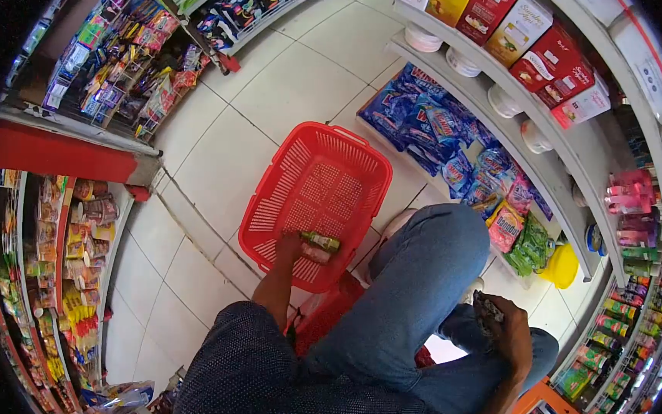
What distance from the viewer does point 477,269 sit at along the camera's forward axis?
0.276m

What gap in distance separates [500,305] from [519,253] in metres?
0.395

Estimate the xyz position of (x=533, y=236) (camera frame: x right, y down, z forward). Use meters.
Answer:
(0.667, 0.086, 0.562)

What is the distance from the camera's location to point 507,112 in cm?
36.5

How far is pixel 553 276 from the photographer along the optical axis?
57.4cm

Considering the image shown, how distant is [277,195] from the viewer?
2.333 feet

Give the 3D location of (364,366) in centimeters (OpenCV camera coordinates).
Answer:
(4.9, 24.5, 30.1)

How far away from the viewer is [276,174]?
631 millimetres

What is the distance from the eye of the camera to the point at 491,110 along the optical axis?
0.396 metres

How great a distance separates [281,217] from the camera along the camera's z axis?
2.626ft

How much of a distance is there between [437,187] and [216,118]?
882 mm

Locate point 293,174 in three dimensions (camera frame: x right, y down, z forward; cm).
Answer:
(-11.7, -10.1, 73.0)

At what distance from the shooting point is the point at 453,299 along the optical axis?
283 mm

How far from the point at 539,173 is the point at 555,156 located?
75 mm

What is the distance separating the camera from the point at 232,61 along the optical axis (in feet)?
2.559
